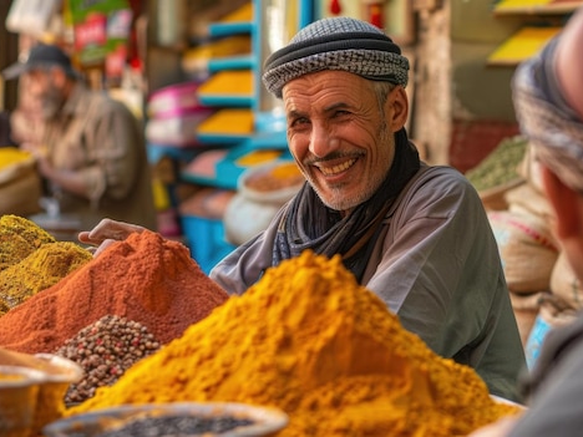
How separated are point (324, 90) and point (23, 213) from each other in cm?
344

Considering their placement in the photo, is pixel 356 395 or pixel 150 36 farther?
pixel 150 36

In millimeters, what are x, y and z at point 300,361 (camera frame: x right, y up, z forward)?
(10, -160, 1335)

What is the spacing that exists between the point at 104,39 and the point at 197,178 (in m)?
1.23

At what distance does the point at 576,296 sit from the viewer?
3.43m

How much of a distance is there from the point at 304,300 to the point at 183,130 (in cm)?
548

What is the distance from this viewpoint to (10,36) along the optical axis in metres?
8.94

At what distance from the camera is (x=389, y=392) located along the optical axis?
134 cm

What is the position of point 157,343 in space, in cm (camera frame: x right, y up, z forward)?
(-19, -18, 173)

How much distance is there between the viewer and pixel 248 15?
6488 millimetres

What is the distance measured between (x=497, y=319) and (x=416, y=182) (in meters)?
0.28

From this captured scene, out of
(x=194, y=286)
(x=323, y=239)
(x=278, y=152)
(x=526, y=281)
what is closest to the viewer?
(x=194, y=286)

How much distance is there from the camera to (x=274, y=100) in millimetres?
6062

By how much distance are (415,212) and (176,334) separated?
1.71 feet

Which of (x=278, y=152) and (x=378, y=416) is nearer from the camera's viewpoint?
(x=378, y=416)

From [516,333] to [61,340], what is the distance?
0.83 meters

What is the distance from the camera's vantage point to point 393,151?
2.24 m

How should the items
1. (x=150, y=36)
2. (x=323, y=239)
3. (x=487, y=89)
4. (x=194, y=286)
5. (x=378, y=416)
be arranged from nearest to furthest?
1. (x=378, y=416)
2. (x=194, y=286)
3. (x=323, y=239)
4. (x=487, y=89)
5. (x=150, y=36)

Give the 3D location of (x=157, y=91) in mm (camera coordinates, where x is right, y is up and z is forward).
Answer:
(-818, 776, 7292)

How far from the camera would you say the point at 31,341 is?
1766mm

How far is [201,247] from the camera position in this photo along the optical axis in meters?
6.71

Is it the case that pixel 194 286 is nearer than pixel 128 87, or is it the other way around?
pixel 194 286

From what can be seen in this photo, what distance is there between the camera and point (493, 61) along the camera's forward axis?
437 centimetres
